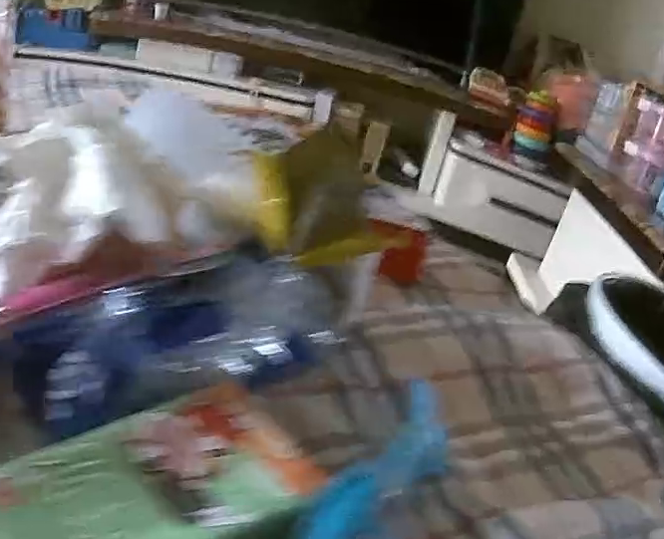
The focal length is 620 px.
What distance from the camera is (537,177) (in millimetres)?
1749

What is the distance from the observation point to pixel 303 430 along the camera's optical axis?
9.83 inches

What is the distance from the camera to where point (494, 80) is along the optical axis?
1788 millimetres

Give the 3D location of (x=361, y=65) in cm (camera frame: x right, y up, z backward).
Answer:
(10.7, 60.7, -175.8)

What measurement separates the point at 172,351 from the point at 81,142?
4.13 inches

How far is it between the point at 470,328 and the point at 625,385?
0.335 ft

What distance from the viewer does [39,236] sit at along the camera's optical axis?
0.716 ft

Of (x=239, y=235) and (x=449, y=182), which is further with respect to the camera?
(x=449, y=182)

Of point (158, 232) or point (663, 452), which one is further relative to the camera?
point (663, 452)

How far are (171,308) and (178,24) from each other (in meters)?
1.744

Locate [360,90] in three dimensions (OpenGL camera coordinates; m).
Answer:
(0.105, 0.561, -1.868)

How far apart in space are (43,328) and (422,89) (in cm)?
167.2

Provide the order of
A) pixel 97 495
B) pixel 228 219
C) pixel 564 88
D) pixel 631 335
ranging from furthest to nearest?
pixel 564 88
pixel 631 335
pixel 228 219
pixel 97 495

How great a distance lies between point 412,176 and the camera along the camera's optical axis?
1906 mm

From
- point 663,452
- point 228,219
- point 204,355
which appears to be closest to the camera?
point 204,355

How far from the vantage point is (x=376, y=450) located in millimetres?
253

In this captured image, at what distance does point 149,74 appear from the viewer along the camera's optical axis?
1.758 m

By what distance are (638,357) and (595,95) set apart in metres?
1.309

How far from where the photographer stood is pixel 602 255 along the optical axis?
1260 mm

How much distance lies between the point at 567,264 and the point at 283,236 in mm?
1309

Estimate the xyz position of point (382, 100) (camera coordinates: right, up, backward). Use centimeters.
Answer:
(17.2, 53.3, -188.3)

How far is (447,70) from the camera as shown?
1.842 metres

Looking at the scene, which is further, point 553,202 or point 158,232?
point 553,202
